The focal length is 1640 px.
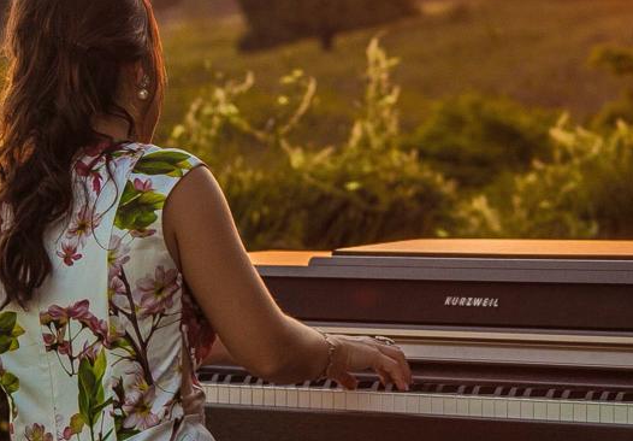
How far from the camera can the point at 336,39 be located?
2442 cm

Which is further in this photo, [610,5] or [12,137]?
[610,5]

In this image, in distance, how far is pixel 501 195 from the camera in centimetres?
1550

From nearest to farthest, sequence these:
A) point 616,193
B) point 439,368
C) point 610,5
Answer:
point 439,368, point 616,193, point 610,5

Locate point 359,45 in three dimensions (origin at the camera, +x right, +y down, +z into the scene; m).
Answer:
(0.62, -2.56, 23.92)

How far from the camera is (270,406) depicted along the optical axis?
356 cm

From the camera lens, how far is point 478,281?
349 centimetres

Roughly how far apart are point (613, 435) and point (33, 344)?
1146 mm

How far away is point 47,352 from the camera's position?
2469 mm

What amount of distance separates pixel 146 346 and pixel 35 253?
213mm

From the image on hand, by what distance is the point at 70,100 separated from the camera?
8.13 ft

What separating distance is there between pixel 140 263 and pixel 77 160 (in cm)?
20

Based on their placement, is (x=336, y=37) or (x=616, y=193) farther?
(x=336, y=37)

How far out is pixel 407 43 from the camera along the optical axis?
23.8 meters

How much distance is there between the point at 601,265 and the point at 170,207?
1.25 m

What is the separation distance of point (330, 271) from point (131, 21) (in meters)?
1.31

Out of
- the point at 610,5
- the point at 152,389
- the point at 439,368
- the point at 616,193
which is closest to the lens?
the point at 152,389

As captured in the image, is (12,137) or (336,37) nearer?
(12,137)

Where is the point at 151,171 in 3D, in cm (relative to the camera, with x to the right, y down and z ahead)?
(-24, -7, 242)

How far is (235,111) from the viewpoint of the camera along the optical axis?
7.97 metres

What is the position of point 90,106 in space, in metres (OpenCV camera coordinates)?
(-0.34, -0.17, 2.49)

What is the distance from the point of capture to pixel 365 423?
3386mm

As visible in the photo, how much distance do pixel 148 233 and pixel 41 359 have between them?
0.27m
